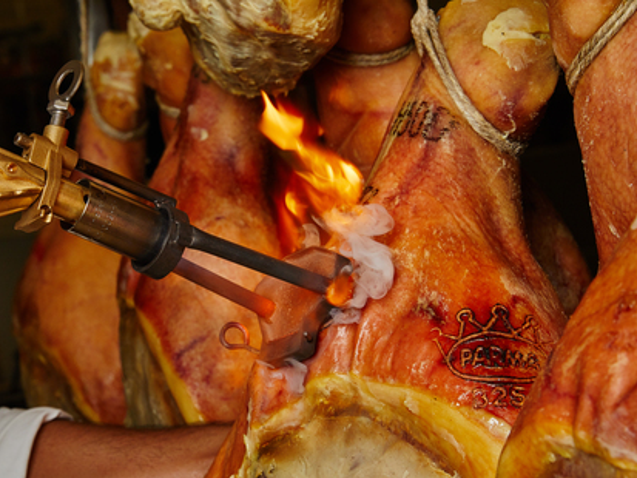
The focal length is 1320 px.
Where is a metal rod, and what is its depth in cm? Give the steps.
Position in the image: (258, 261)
Endpoints: (193, 238), (327, 287)
Apparent size = √((327 − 193)² + (287 − 238)²) = 143 px
True size ≈ 10.4 cm
Depth = focal length × true size ÷ apparent size = 1320 × 10.4 ÷ 143 = 96.0 cm
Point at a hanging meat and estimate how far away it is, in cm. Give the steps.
Position in the image: (64, 253)
Endpoints: (60, 404), (122, 34)
Apparent size = √((122 − 60)² + (404 − 34)²) = 375 px
True size ≈ 43.7 cm
Depth = focal length × true size ÷ apparent size = 1320 × 43.7 ÷ 375 = 153.8 cm
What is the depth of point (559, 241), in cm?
122.6
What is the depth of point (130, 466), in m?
1.285
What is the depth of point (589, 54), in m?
0.924
